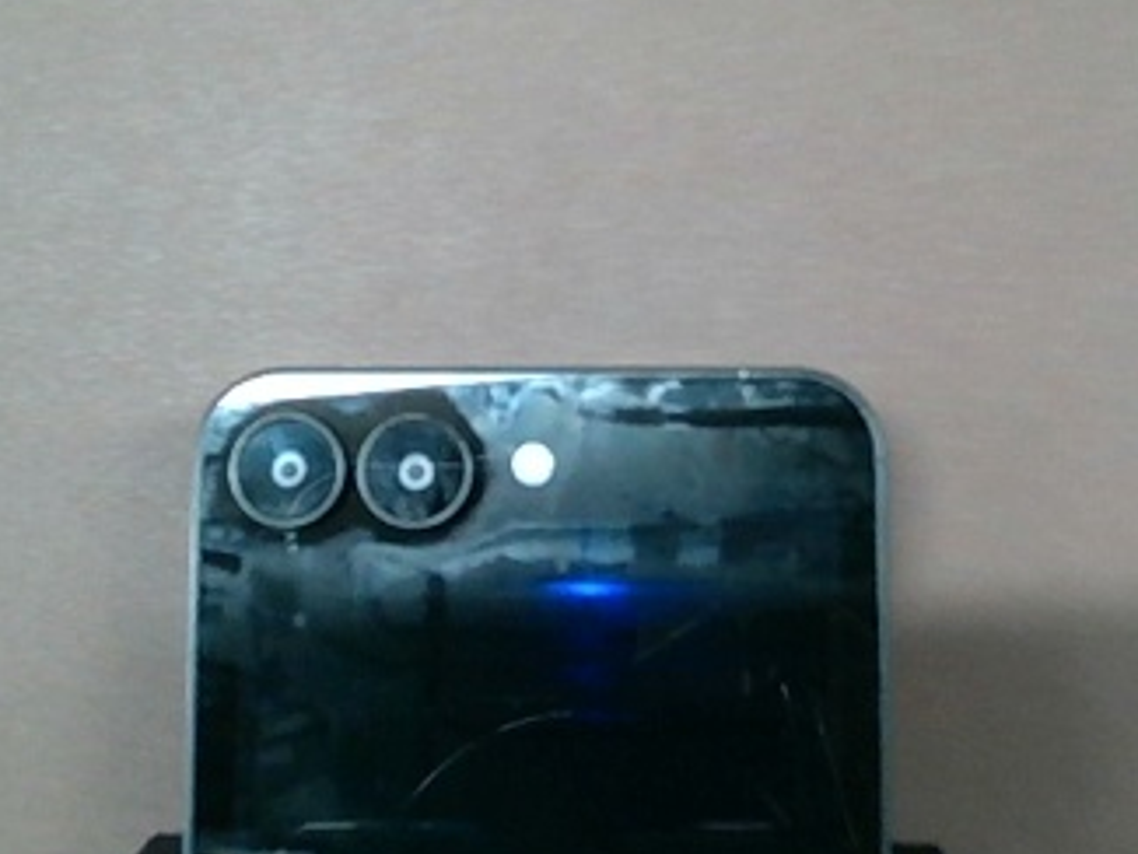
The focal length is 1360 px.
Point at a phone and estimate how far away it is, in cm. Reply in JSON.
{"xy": [540, 852], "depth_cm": 14.3}
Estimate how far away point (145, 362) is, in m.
0.162
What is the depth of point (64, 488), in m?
0.162
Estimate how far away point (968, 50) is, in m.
0.163
